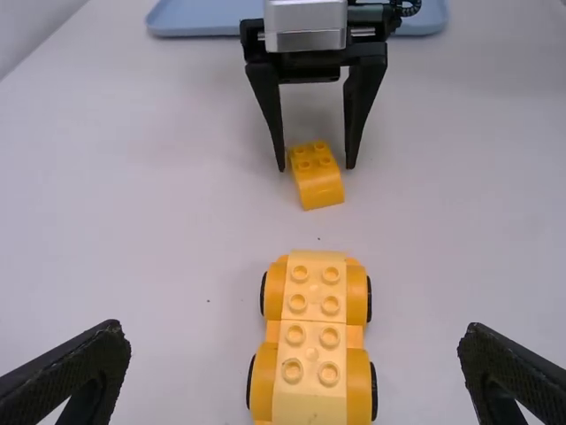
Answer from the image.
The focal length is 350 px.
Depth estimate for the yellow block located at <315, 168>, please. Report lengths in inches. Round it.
10

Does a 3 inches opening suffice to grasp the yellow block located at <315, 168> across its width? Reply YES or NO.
YES

